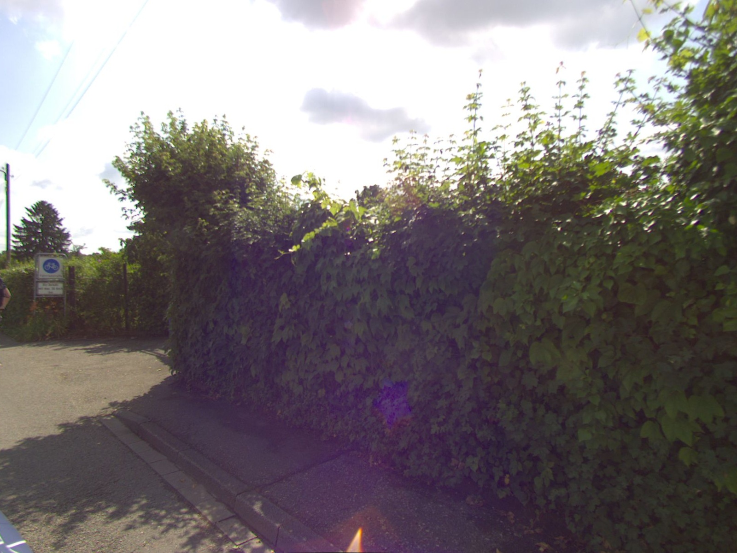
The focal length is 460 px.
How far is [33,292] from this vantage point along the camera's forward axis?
11631mm

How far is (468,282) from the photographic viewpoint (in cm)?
284

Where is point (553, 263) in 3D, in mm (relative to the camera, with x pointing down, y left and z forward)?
(-65, -953, 2436)

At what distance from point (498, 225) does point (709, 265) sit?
3.33 feet

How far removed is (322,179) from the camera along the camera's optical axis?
4.45 metres

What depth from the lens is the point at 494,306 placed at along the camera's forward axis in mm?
2702

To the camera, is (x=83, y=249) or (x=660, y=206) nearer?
(x=660, y=206)

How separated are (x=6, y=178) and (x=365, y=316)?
27558 mm

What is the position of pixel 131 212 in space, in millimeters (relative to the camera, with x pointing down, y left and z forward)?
(-811, 3079, 5812)

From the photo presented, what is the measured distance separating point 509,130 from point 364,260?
4.72ft

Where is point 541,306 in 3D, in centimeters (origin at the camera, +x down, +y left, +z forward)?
(15, -89, 241)

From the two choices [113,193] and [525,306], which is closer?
[525,306]

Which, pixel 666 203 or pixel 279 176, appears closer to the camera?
pixel 666 203

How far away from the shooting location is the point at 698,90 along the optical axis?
7.46 feet

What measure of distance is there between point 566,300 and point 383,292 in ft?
4.45

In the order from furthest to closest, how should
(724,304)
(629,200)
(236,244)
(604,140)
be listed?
(236,244) → (629,200) → (604,140) → (724,304)

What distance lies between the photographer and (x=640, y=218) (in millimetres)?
2084

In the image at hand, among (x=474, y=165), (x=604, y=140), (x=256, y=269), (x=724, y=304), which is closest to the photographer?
(x=724, y=304)

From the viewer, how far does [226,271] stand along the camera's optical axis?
5098 millimetres

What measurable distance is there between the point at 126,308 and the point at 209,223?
7534mm

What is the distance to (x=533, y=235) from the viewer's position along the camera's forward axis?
254 cm

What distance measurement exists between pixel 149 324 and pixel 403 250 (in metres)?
9.76

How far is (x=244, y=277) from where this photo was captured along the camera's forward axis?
4893 millimetres
